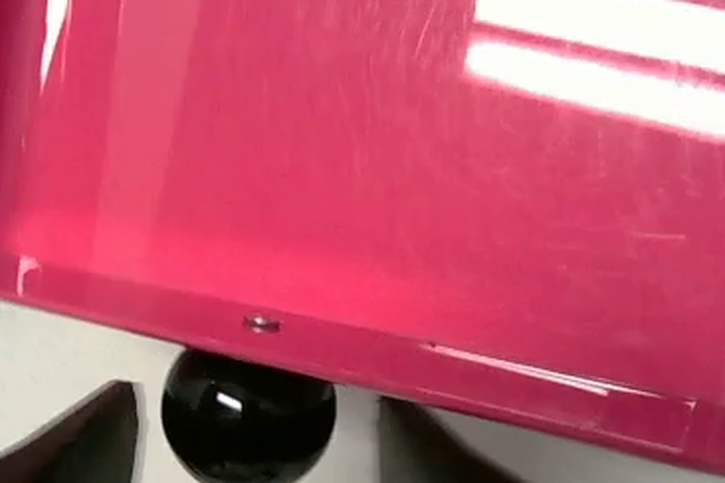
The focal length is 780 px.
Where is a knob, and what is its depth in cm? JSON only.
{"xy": [246, 418], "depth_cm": 14.7}
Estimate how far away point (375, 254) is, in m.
0.15
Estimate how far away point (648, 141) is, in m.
0.13
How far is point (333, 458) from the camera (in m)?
0.28
